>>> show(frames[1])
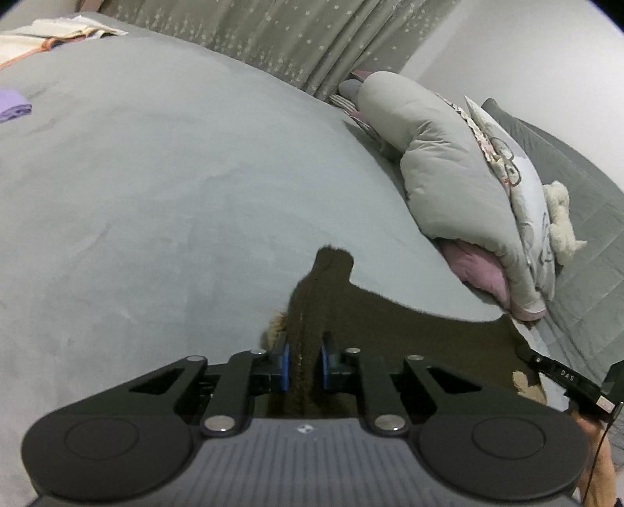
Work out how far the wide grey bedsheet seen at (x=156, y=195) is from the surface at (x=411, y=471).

28.7 cm

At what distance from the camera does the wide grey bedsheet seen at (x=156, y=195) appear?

25.0 cm

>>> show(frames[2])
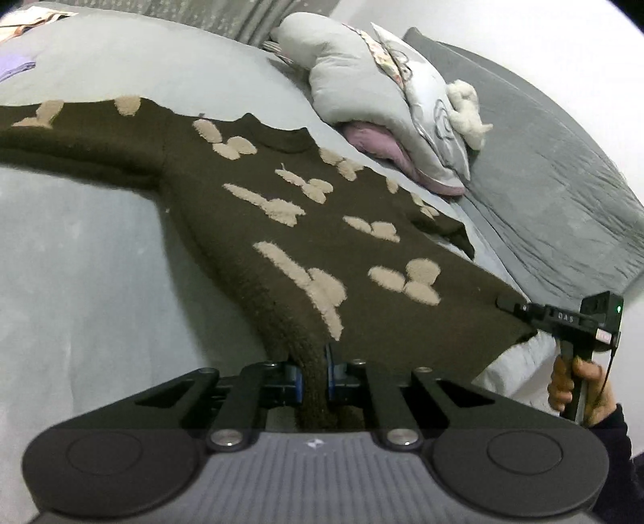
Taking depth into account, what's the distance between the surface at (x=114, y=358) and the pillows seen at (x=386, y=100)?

84.2 cm

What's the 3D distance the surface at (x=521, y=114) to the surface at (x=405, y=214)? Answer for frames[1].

133.2 cm

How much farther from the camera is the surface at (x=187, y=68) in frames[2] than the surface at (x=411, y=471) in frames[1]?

50.2 cm

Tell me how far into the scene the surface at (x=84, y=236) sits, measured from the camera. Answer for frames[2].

19.1 cm

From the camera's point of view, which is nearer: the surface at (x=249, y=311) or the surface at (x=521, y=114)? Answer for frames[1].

the surface at (x=249, y=311)

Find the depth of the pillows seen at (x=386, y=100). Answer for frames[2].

71.0 cm

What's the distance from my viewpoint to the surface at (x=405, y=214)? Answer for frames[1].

63.8 cm

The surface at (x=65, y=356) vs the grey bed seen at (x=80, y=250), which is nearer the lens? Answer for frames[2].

the surface at (x=65, y=356)

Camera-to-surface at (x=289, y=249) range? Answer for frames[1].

30.9 cm

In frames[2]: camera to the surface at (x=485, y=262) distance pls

77.5 cm

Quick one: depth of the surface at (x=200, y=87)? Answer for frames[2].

49.7 cm

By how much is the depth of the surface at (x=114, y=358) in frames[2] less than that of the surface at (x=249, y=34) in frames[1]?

134.1 cm

